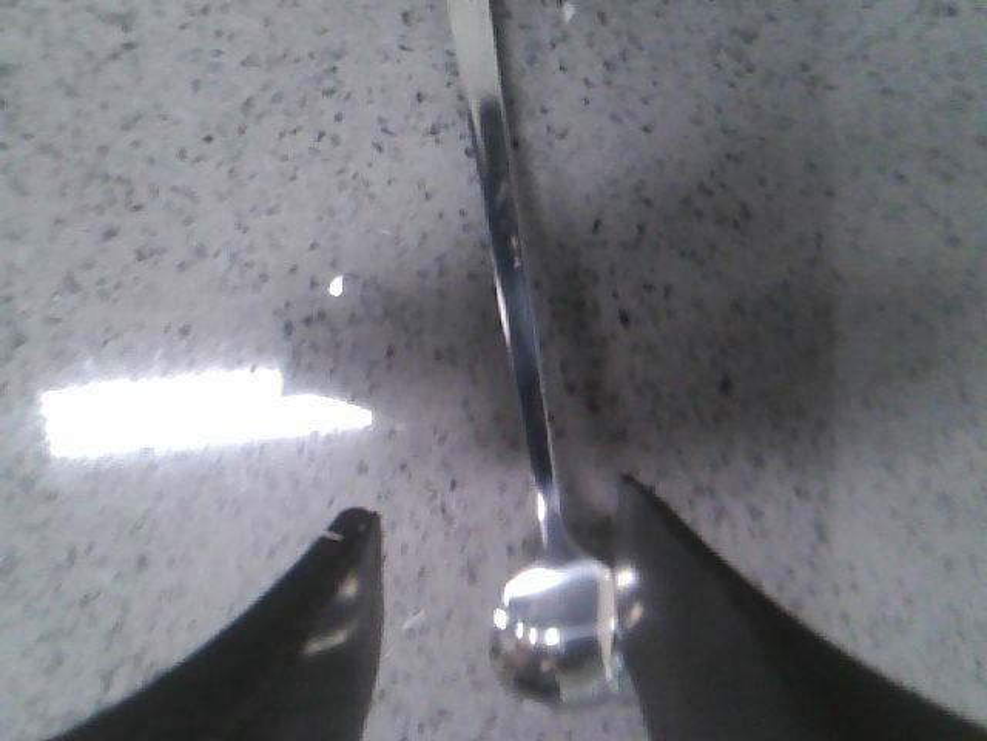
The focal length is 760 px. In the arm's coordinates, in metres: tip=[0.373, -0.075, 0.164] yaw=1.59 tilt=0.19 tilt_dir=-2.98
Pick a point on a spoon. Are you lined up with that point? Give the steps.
Spoon: at (557, 655)
Where the gripper would land: (512, 453)
Gap right in the picture ≈ 0.010 m
Gap up in the picture ≈ -0.049 m
Picture right, in the arm's axes = (cos(yaw), sin(yaw)) = (cos(1.59), sin(1.59)) = (-0.019, 1.000)
Picture up, in the arm's axes = (-sin(yaw), cos(yaw)) = (-1.000, -0.019)
Move = gap right × picture right + gap up × picture up = 0.010 × (-0.019, 1.000) + (-0.049) × (-1.000, -0.019) = (0.049, 0.011) m
Goal = tip + move = (0.373, -0.075) + (0.049, 0.011) = (0.422, -0.064) m
Length of the move = √(0.049² + 0.011²) = 0.050 m
Lined up (within 0.02 m)? 0.050 ≥ 0.02, so no
